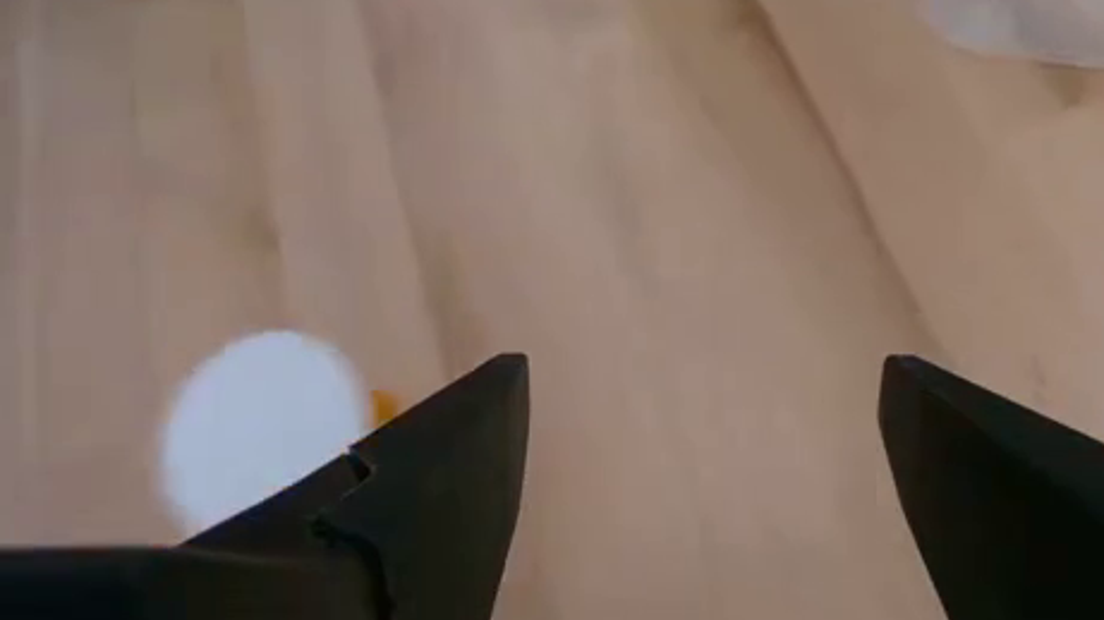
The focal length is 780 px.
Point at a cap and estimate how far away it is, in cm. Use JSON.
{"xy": [259, 424], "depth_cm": 17.5}
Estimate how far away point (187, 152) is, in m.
0.297
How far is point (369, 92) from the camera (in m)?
0.297
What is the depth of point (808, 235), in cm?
25.1
